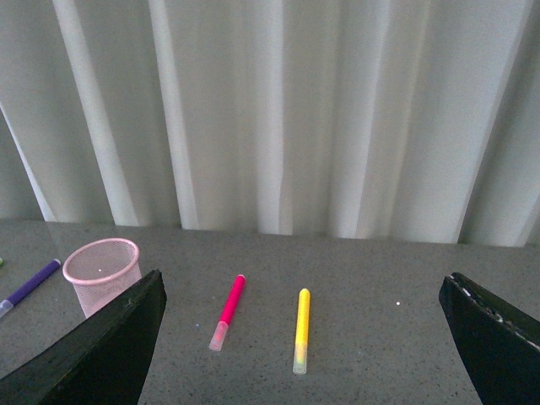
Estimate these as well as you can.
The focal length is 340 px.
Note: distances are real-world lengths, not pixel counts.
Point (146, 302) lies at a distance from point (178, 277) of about 48 centimeters.
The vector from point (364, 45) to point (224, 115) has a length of 25 centimeters.
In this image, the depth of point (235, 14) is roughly 51 centimeters.
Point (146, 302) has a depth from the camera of 9 centimeters.
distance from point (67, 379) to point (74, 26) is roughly 58 centimeters
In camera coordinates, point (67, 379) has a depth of 6 centimeters.
